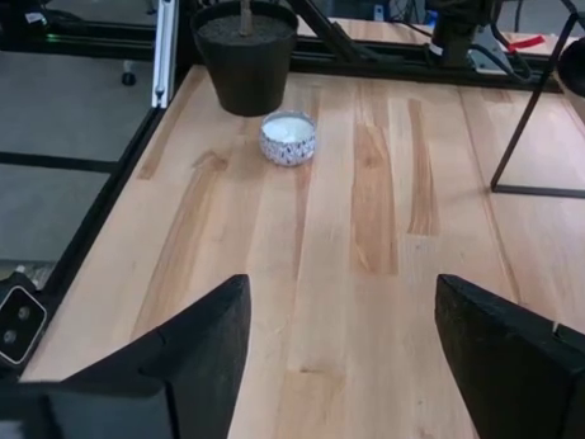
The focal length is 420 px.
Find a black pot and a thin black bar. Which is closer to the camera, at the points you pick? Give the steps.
Black pot: at (248, 67), depth ~ 44.6 cm
Thin black bar: at (0, 157), depth ~ 166.5 cm
Depths: 44.6 < 166.5
Closer: black pot
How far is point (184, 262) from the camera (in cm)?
36.1
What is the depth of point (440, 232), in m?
0.40
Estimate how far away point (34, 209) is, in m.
1.50
